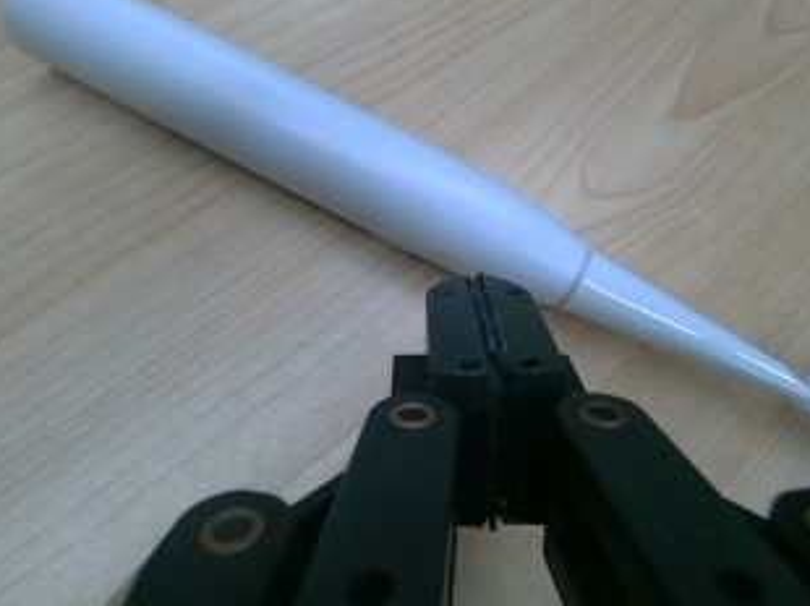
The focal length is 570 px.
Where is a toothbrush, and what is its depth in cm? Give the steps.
Location: (291, 137)
Edge pixels: (436, 261), (481, 172)
Size in the image = √((481 − 436)² + (261 − 172)²) = 100 px
Real size ≈ 2.3 cm
Depth = focal length × real size ÷ size in the image = 570 × 2.3 ÷ 100 = 13.1 cm
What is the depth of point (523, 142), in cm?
15.7
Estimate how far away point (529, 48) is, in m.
0.171
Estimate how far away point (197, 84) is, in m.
0.128
